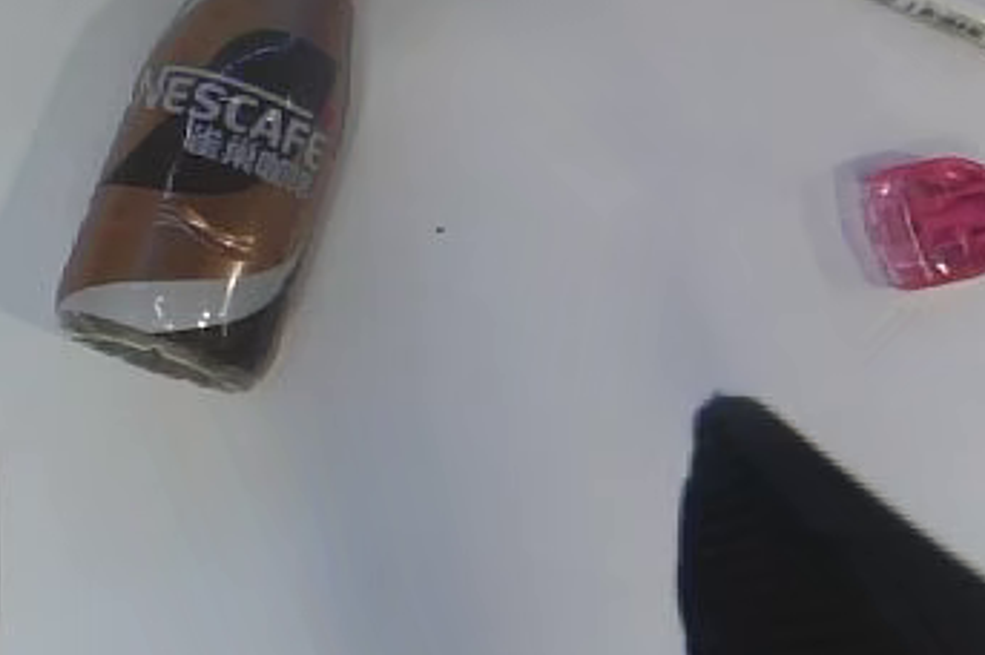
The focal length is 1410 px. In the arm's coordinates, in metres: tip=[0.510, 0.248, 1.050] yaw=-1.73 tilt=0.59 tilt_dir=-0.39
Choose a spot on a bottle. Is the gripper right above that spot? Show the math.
Bottle: at (208, 211)
Where the gripper would land: (174, 445)
Error right in the image ≈ 0.003 m
Error up in the image ≈ 0.056 m
Image right, in the arm's axes = (cos(yaw), sin(yaw)) = (cos(-1.73), sin(-1.73)) = (-0.159, -0.987)
Image up, in the arm's axes = (-sin(yaw), cos(yaw)) = (0.987, -0.159)
Move = error right × image right + error up × image up = 0.003 × (-0.159, -0.987) + 0.056 × (0.987, -0.159) = (0.055, -0.012) m
New position = tip + move = (0.510, 0.248) + (0.055, -0.012) = (0.565, 0.236) m
Distance to move = √(0.055² + (-0.012)²) = 0.056 m
Lined up (within 0.02 m)? 0.056 ≥ 0.02, so no
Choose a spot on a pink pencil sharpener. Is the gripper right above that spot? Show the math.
Pink pencil sharpener: at (940, 219)
Where the gripper would land: (174, 445)
Error right in the image ≈ 0.221 m
Error up in the image ≈ 0.067 m
Image right, in the arm's axes = (cos(yaw), sin(yaw)) = (cos(-1.73), sin(-1.73)) = (-0.159, -0.987)
Image up, in the arm's axes = (-sin(yaw), cos(yaw)) = (0.987, -0.159)
Move = error right × image right + error up × image up = 0.221 × (-0.159, -0.987) + 0.067 × (0.987, -0.159) = (0.031, -0.229) m
New position = tip + move = (0.510, 0.248) + (0.031, -0.229) = (0.541, 0.019) m
Distance to move = √(0.031² + (-0.229)²) = 0.231 m
Lined up (within 0.02 m)? 0.231 ≥ 0.02, so no
